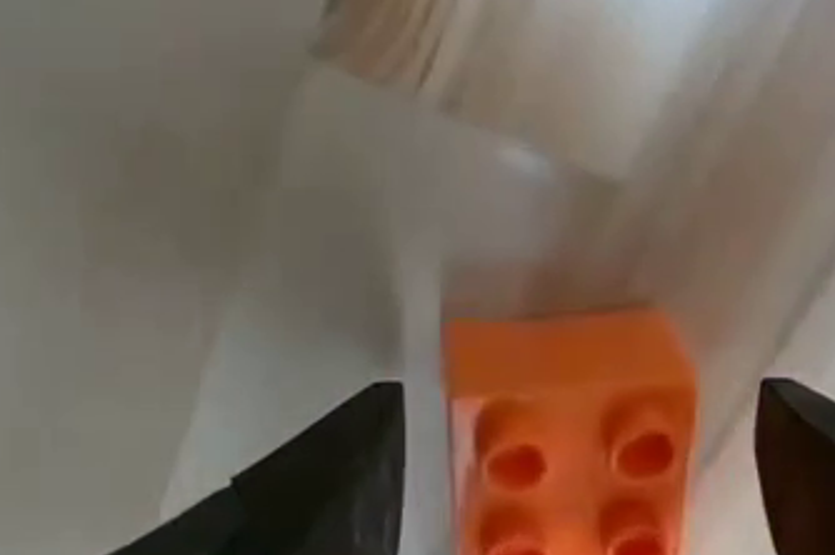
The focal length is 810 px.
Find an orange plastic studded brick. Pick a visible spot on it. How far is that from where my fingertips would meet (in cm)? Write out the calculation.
Where the fingertips would meet: at (572, 418), depth ~ 10.9 cm
Orange plastic studded brick: at (571, 388), depth ~ 10.2 cm
Forward = object depth - fingertip depth = 10.2 - 10.9 = -0.7 cm
Right of the fingertips ~ -0.1 cm
Down from the fingertips ~ -0.5 cm
Straight-line distance = sqrt(forward**2 + right**2 + down**2) = sqrt((-0.7)**2 + (-0.1)**2 + (-0.5)**2) = 0.9 cm
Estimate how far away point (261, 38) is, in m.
0.098
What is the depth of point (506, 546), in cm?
10.6
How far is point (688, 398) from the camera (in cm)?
10.4
